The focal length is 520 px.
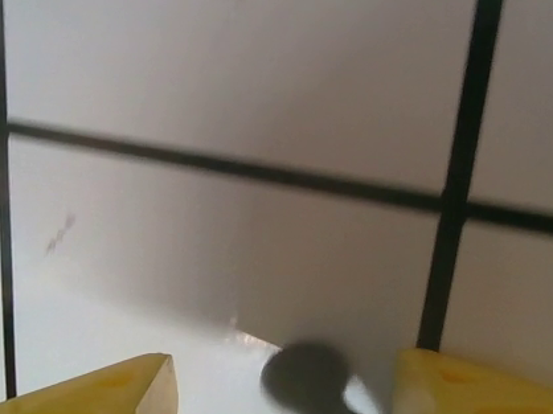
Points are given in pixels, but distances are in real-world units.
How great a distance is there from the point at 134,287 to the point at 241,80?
0.05 meters

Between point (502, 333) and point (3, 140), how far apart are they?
4.40 inches

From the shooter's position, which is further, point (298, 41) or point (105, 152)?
point (105, 152)

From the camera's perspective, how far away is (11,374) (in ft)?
0.45

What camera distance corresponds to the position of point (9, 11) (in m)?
0.11

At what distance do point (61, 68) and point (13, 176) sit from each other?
0.098 feet

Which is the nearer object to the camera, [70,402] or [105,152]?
[70,402]

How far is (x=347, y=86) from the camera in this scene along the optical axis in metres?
0.09

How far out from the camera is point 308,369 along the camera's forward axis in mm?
103

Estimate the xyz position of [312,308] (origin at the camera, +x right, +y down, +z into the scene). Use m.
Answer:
(0.007, 0.019, 0.100)

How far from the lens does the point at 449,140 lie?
0.274 feet

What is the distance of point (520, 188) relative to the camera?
8.1 centimetres

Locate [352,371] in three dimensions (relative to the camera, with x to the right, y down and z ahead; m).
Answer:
(0.014, 0.031, 0.100)

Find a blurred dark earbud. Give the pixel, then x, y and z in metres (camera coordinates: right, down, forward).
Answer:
(308,378), at (0.006, 0.034, 0.104)

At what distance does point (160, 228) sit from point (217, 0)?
1.83 inches

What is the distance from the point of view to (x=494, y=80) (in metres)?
0.08

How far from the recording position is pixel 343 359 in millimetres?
100
